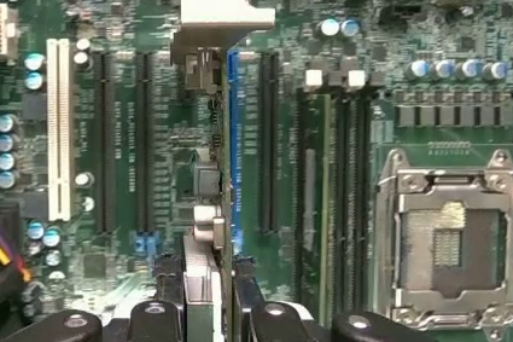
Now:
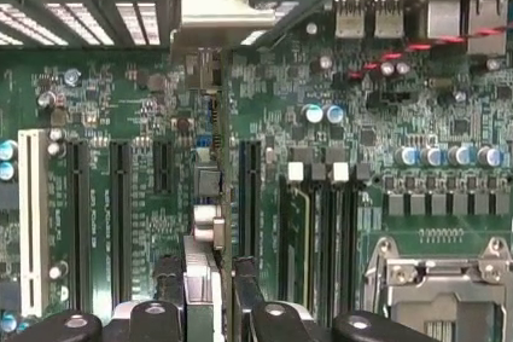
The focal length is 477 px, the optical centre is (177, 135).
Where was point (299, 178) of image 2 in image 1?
[318, 83]
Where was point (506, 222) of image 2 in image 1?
[509, 135]
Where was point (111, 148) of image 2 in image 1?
[137, 58]
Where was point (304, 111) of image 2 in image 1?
[320, 26]
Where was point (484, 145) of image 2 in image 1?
[489, 61]
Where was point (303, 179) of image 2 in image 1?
[321, 85]
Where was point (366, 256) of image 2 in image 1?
[378, 167]
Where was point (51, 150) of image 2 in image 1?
[78, 60]
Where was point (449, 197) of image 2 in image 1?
[457, 110]
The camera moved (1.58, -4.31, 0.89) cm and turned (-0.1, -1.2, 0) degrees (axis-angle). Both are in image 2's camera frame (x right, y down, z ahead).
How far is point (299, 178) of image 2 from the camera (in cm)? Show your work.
In image 1: (318, 83)
Lens distortion: small
Corrected for the turn = (318, 83) rotated by (0.1, 1.2, 0) degrees = (329, 82)
Disparity in y = 82 − 178 = -96 px
Pixels from centre = 82 − 135 = -53 px
Depth = (focal length × move down − pixels from centre × move ahead) ÷ disparity = (477 × (-4.31) − (-53) × 0.89) ÷ (-96) = (-2055.87 − (-47.17)) ÷ (-96) = -2008.7 ÷ (-96) = 20.9 cm
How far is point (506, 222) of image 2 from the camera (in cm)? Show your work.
In image 1: (509, 135)
Lens distortion: too large to triangulate
Depth by eye ≈ 23.2 cm
